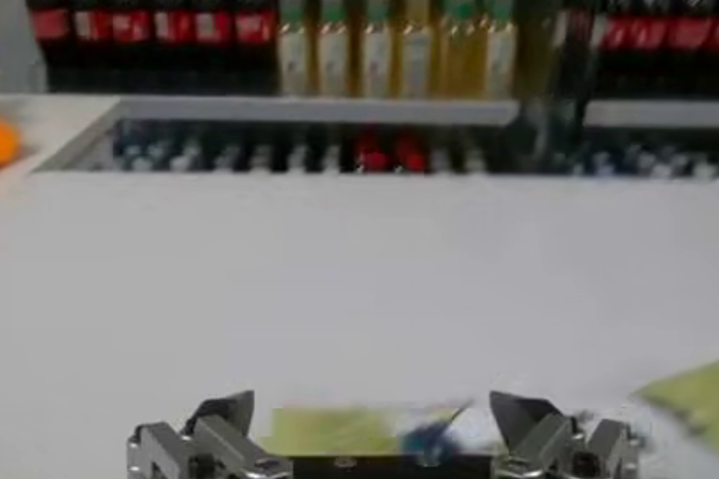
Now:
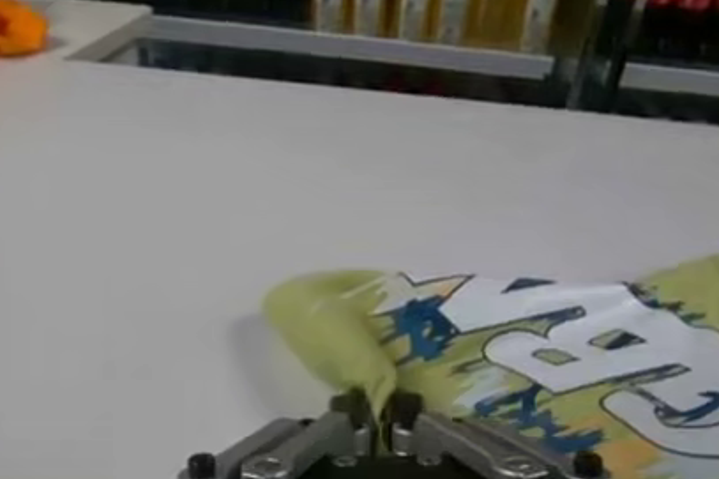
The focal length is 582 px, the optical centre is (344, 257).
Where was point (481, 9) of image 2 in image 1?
[443, 64]
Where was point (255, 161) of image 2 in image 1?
[227, 273]
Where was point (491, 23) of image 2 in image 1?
[454, 76]
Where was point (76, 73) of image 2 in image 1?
[49, 185]
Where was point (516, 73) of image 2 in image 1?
[483, 121]
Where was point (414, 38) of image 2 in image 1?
[380, 95]
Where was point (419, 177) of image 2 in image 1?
[389, 273]
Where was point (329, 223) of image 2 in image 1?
[302, 339]
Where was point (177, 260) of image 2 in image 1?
[154, 401]
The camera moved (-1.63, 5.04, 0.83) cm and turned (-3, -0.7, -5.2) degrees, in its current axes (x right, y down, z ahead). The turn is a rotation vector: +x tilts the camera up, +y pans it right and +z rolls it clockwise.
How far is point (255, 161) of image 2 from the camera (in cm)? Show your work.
In image 1: (227, 273)
Lens distortion: small
With the camera's turn undone = (227, 273) rotated by (3, 0.7, 5.2) degrees = (235, 232)
Shift in y = 232 - 161 = 71 px
Pixels from centre = 232 - 257 = -25 px
Depth = (focal length × move down - pixels from centre × move ahead) / shift = (582 × 5.04 - (-25) × 0.83) / 71 = (2933.28 - (-20.75)) / 71 = 2954.03 / 71 = 41.6 cm
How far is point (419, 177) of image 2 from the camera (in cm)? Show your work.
In image 1: (389, 273)
Lens distortion: small
With the camera's turn undone = (389, 273) rotated by (3, 0.7, 5.2) degrees = (396, 247)
Shift in y = 247 - 177 = 70 px
Pixels from centre = 247 - 257 = -10 px
Depth = (focal length × move down - pixels from centre × move ahead) / shift = (582 × 5.04 - (-10) × 0.83) / 70 = (2933.28 - (-8.3)) / 70 = 2941.58 / 70 = 42.0 cm
